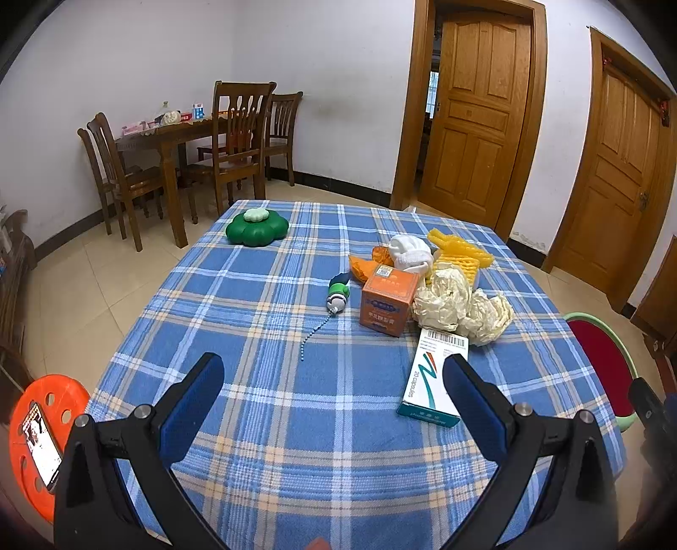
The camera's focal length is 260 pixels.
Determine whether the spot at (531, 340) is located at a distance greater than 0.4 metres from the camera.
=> No.
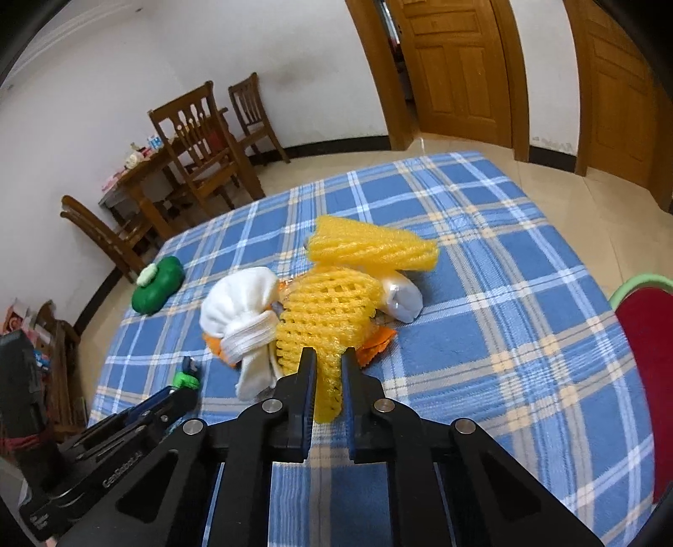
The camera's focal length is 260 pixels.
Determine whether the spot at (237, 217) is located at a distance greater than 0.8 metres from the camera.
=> No.
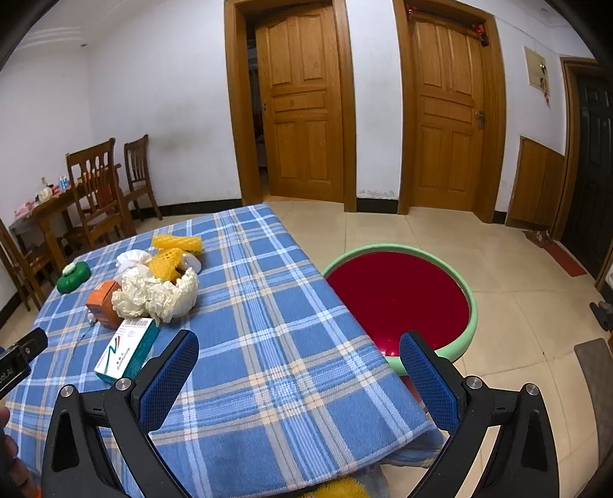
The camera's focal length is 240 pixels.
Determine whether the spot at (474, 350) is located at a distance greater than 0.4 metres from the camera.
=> Yes.
